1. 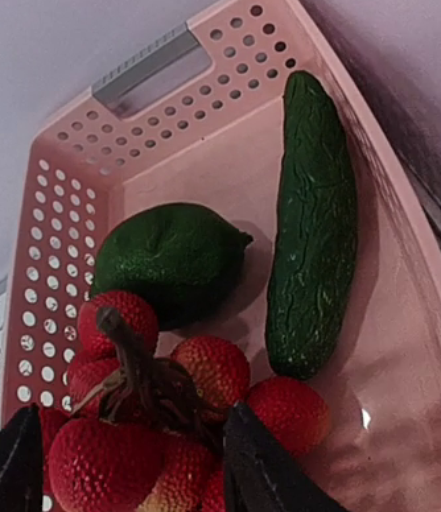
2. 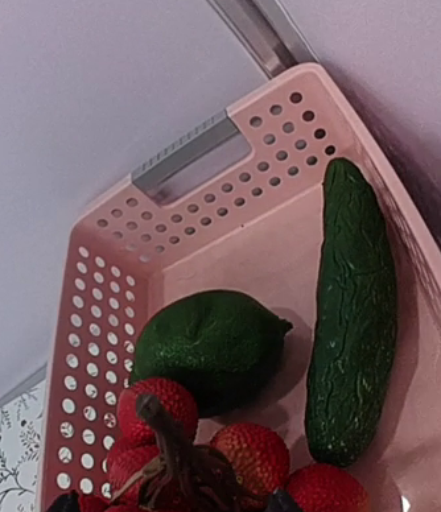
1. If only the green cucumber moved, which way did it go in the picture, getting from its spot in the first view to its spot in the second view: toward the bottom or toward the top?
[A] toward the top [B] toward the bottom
B
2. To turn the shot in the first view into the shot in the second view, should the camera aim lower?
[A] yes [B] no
B
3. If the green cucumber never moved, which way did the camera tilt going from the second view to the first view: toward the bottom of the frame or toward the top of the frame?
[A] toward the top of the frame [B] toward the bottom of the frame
B
